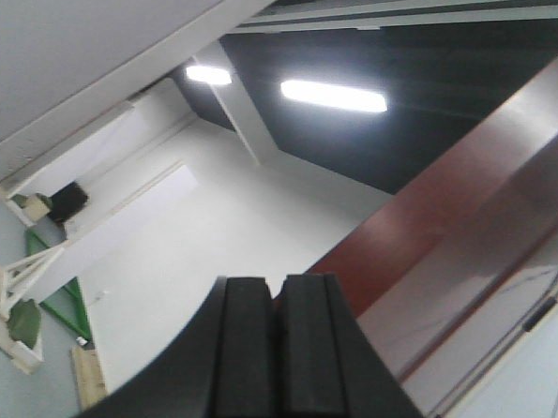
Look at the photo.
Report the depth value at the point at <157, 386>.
2.9 inches
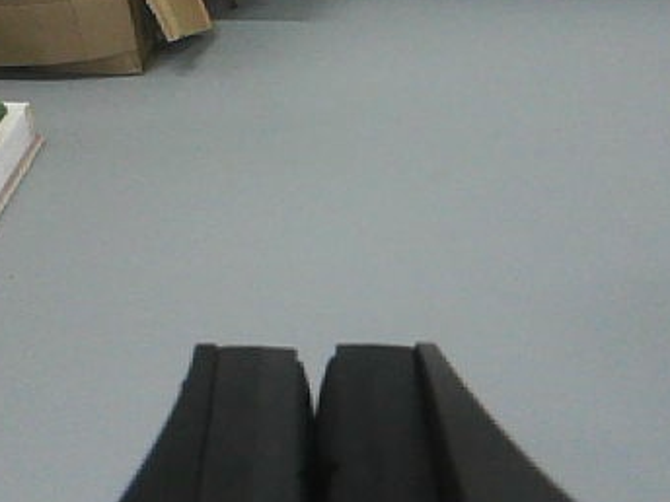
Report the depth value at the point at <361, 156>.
74.9 inches
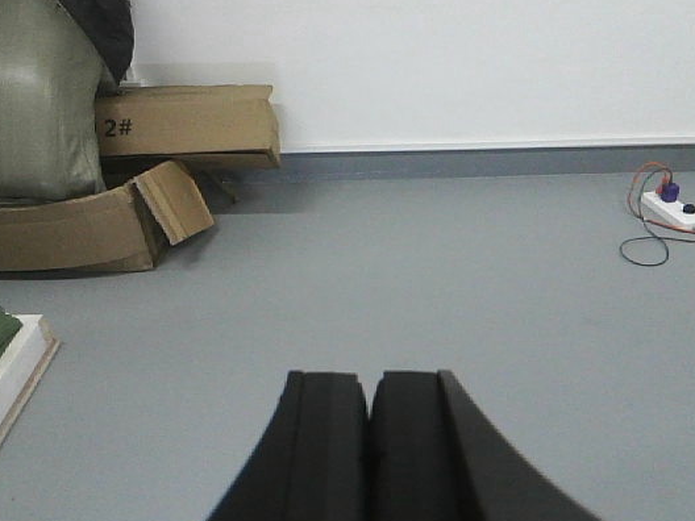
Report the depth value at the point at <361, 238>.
77.0 inches
